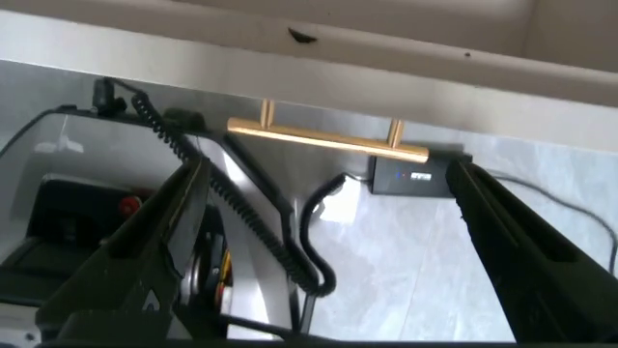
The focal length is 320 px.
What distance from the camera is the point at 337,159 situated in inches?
27.09

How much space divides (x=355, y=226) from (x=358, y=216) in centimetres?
2.9

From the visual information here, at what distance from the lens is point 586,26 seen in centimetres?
22.1

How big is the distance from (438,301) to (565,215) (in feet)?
1.168

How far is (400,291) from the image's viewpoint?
0.802 metres

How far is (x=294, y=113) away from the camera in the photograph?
654mm

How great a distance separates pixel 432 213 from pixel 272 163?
37.8 centimetres

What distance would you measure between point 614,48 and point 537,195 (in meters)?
0.614

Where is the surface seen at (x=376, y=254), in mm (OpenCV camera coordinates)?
(168, 196, 764)

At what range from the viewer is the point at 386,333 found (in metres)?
0.860

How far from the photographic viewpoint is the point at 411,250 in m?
0.757

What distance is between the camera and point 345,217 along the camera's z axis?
73.1cm

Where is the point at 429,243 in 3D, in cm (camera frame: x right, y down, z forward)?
(29.1, 16.4, 74.7)

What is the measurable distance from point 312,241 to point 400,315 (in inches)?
12.80

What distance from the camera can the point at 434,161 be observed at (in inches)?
26.12

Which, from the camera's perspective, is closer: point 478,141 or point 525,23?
point 525,23

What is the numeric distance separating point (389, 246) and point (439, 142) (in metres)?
0.269

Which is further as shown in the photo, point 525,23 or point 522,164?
point 522,164

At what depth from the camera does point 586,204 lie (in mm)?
707

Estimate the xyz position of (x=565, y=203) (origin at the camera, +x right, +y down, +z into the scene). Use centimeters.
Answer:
(58.6, 6.7, 70.7)
